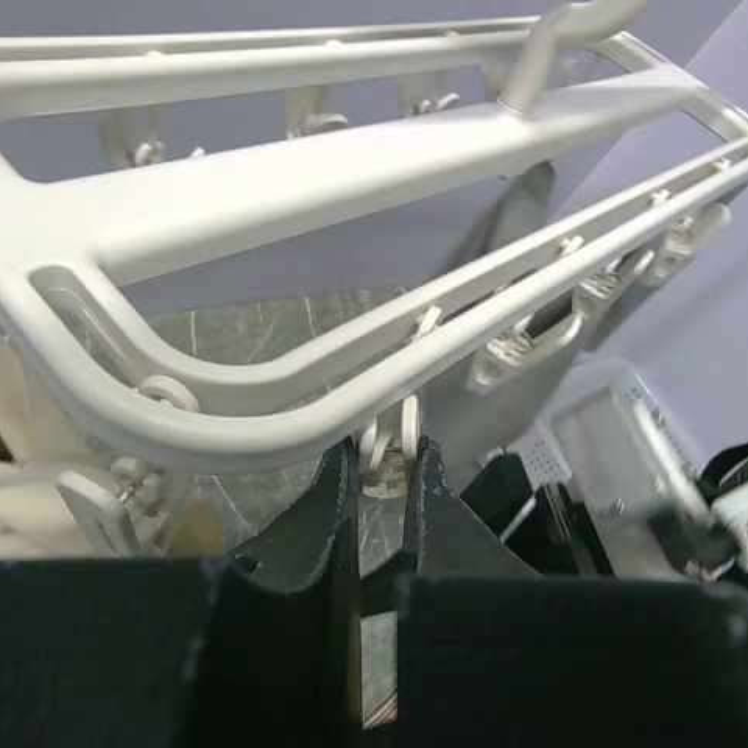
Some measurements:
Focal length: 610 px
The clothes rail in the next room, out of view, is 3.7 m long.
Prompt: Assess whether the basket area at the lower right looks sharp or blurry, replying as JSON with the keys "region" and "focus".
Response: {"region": "lower right", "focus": "blurry"}

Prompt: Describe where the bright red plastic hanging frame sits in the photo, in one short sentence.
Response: The plastic hanging frame is white, not red, and it stretches across the upper part of the photo.

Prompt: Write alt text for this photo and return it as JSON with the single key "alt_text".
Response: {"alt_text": "Close-up wrist-camera view of a white plastic hanging rack with dangling clips, with dark gripper fingers at the bottom of the frame."}

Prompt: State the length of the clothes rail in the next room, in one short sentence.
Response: The clothes rail in the next room is 3.7 m long.

